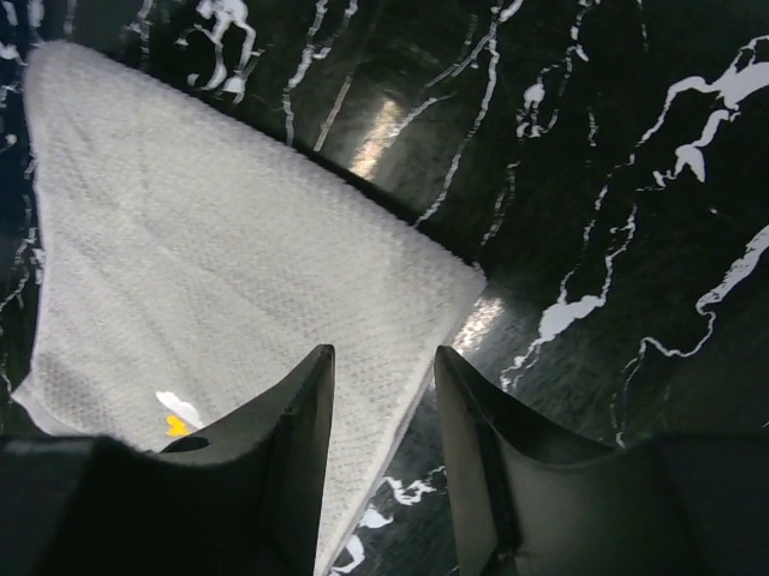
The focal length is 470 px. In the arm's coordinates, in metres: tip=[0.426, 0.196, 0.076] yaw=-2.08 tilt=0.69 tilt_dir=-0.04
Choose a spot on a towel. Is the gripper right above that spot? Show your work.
Towel: at (216, 264)
Where the gripper would land: (436, 301)
Error right in the picture: about -0.119 m
Error up in the picture: about 0.009 m
Picture right, in the arm's axes = (cos(yaw), sin(yaw)) = (cos(-2.08), sin(-2.08)) = (-0.487, -0.873)
Picture up, in the arm's axes = (-sin(yaw), cos(yaw)) = (0.873, -0.487)
Move = error right * picture right + error up * picture up = -0.119 * (-0.487, -0.873) + 0.009 * (0.873, -0.487) = (0.066, 0.100) m
New position = tip + move = (0.426, 0.196) + (0.066, 0.100) = (0.492, 0.296) m
Distance to move = sqrt(0.066^2 + 0.100^2) = 0.120 m
Lined up (within 0.02 m)? 0.120 >= 0.02, so no
